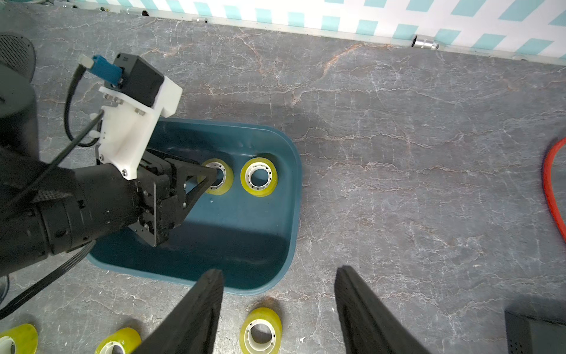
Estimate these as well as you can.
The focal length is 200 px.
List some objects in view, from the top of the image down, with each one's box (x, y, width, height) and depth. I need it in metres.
silver metal cylinder: [412, 36, 27, 14]; 0.308 m
dark teal tray: [88, 119, 214, 176]; 0.261 m

